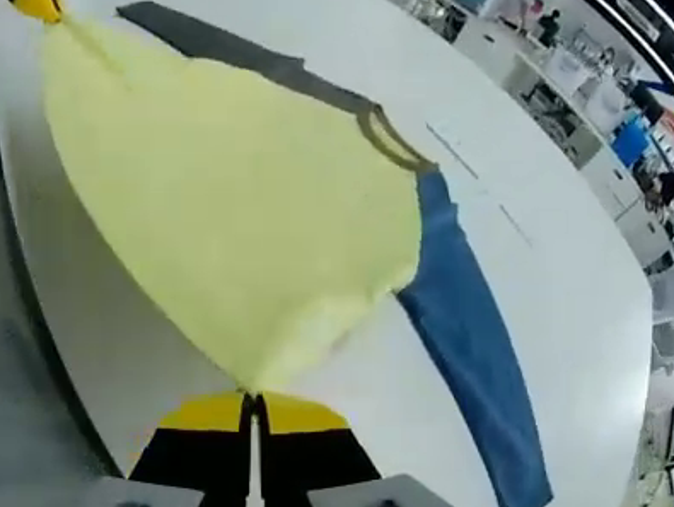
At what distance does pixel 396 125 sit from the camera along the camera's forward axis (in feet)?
1.694

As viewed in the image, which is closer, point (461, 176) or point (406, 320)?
point (406, 320)

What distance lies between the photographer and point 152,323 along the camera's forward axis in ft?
0.748

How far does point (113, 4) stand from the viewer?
43.2cm

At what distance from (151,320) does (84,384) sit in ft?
0.225

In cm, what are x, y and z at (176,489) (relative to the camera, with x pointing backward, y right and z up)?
(-5.5, -2.9, -4.8)

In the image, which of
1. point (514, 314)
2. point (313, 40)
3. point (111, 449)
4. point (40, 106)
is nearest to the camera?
point (111, 449)

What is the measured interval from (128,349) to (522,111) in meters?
1.105

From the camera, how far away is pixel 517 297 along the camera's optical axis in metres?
0.427

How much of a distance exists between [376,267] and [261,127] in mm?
191

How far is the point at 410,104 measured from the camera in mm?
577

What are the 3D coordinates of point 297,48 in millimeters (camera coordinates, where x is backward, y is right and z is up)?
(-538, -52, 344)

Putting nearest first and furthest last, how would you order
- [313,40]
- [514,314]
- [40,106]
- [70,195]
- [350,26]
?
[70,195] < [40,106] < [514,314] < [313,40] < [350,26]

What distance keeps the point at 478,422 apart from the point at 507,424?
0.046 meters

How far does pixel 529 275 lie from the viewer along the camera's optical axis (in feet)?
1.528

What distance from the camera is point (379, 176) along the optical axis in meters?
0.414

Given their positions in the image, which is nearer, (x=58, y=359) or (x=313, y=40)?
(x=58, y=359)

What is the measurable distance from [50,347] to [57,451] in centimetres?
7.7

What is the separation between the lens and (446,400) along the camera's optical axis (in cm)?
30.3

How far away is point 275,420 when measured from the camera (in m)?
0.094

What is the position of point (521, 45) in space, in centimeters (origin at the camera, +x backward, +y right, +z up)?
(-203.1, 141.2, 141.1)

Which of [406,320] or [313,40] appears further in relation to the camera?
[313,40]

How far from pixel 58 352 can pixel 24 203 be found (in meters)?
0.138
